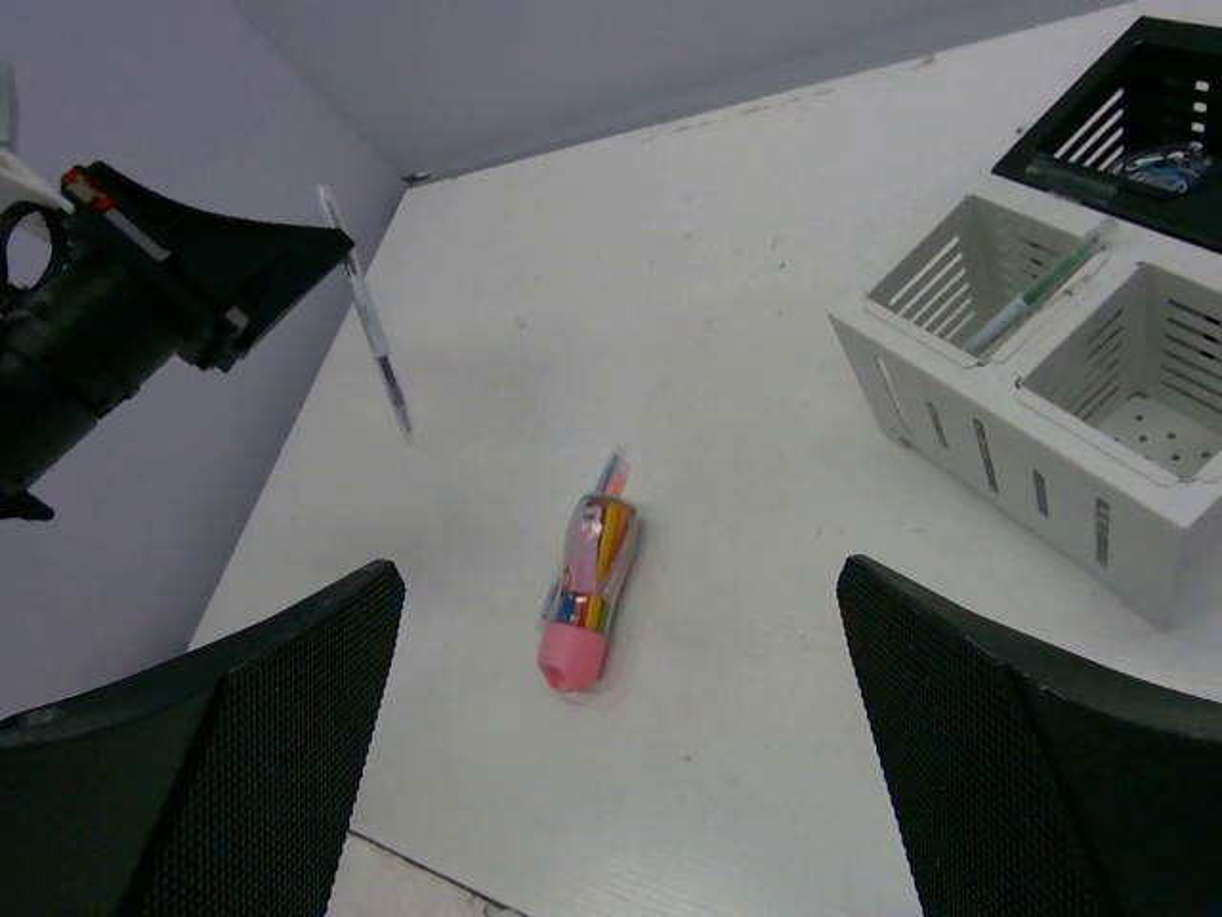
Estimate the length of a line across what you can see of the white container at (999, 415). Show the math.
Real size ≈ 14.5 cm
Opposite edges: (982, 492), (1162, 236)
Size in the image = sqrt((1162 - 982)^2 + (492 - 236)^2) = 313 px
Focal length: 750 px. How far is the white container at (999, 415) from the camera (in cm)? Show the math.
Depth = focal length * real size / size in the image = 750 * 14.5 / 313 = 34.7 cm
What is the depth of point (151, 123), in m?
0.770
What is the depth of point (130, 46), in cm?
75.3
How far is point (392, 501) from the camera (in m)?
0.705
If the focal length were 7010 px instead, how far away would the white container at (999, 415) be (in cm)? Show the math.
Depth = focal length * real size / size in the image = 7010 * 14.5 / 313 = 324.7 cm
